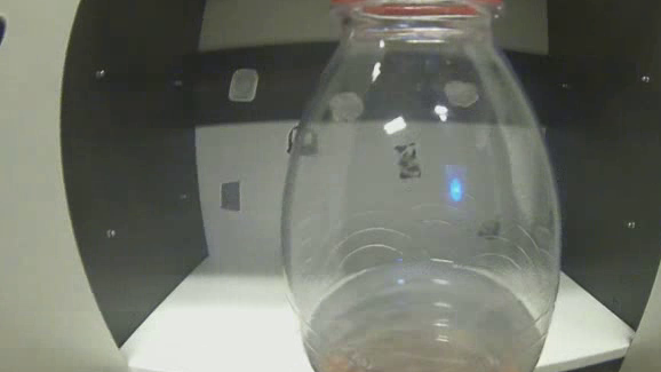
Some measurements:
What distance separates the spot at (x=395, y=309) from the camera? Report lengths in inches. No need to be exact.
3in
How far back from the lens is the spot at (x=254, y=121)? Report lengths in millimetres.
497mm
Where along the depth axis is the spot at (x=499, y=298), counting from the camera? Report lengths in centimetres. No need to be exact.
6cm
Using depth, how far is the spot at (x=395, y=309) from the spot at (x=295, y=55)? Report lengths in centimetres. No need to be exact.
47cm
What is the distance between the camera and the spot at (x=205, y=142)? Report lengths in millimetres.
503mm
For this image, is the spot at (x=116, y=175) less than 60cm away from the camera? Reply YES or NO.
YES
